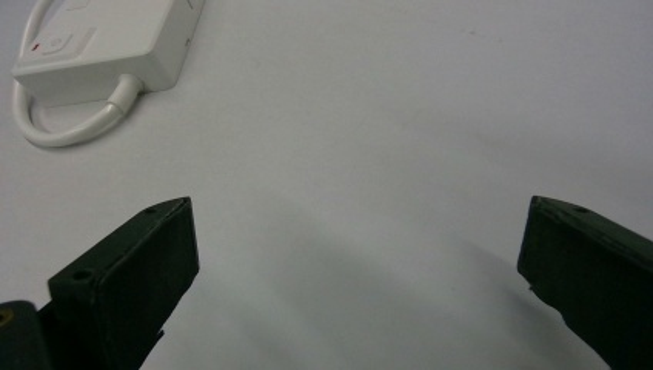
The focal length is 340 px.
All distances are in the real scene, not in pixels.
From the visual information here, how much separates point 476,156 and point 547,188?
2.8cm

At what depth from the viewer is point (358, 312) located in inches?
4.36

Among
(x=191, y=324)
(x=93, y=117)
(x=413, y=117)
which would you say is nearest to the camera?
(x=191, y=324)

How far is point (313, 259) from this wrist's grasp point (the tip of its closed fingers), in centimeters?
2.7

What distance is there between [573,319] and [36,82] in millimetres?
262

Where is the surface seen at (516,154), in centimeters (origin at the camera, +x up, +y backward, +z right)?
(1.2, -13.3, 7.6)

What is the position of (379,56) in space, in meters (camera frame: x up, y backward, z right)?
(0.069, -0.180, 0.029)

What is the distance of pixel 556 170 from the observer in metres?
0.127

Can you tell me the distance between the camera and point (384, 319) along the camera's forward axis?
0.354ft

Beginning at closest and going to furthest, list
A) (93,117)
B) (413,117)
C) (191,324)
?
(191,324) → (413,117) → (93,117)

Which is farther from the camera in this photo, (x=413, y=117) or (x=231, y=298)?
(x=413, y=117)

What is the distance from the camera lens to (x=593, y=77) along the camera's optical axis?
0.488 ft

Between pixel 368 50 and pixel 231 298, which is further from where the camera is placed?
pixel 368 50

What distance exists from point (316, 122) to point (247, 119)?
0.037m

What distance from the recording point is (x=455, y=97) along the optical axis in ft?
0.509

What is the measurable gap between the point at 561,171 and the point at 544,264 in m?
0.064

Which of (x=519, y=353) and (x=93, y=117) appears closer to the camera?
(x=519, y=353)

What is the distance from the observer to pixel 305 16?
0.700 feet

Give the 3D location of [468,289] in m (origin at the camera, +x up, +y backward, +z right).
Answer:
(-0.034, -0.109, 0.047)

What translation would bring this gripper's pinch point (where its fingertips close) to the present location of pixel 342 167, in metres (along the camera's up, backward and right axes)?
(0.014, -0.031, -0.002)

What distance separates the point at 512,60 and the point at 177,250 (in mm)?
169

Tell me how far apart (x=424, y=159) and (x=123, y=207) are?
0.442 feet

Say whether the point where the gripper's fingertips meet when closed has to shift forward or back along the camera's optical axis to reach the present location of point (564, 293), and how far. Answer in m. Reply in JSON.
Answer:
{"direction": "back", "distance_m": 0.038}

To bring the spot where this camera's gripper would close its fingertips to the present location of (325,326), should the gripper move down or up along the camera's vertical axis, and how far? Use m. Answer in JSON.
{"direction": "down", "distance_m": 0.040}

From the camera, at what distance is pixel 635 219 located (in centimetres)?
11.2

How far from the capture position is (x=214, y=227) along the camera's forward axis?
5.41 inches

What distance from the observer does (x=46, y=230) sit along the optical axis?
0.495ft
